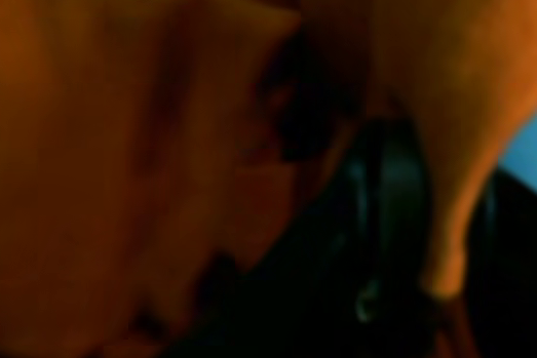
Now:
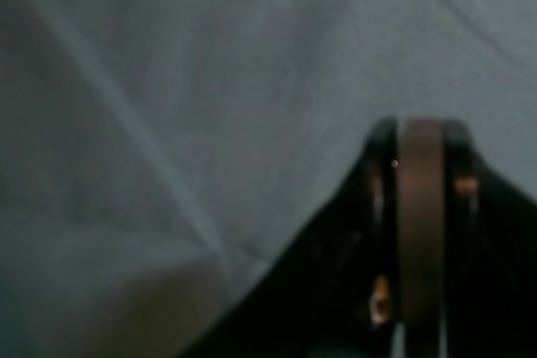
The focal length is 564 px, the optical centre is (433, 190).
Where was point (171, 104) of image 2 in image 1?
out of view
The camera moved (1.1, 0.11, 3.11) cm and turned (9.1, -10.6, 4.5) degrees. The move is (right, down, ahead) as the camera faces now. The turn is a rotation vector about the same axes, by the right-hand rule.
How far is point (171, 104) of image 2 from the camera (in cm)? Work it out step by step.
In image 1: out of view, so can't triangulate
Depth ~ 21.7 cm
